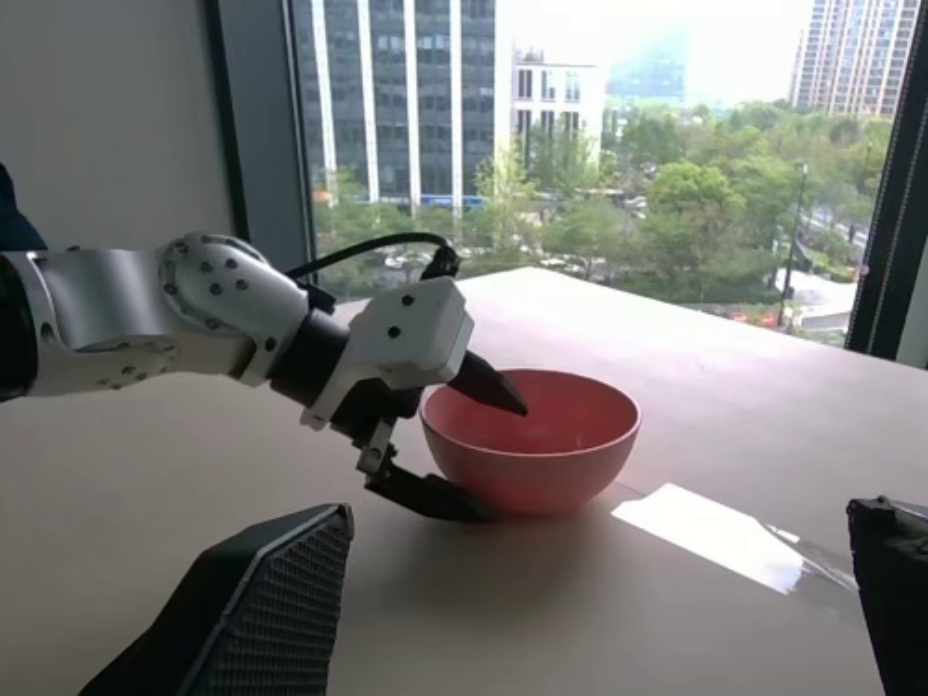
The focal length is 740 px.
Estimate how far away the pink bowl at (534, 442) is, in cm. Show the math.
Real size ~ 11.5 cm
Edge pixels: (428, 442), (633, 442)
Size in the image = 633 - 428 = 205 px
Distance = focal length * real size / size in the image = 740 * 11.5 / 205 = 41.5 cm
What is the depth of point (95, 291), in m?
0.29
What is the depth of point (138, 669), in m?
0.06
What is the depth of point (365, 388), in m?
0.35
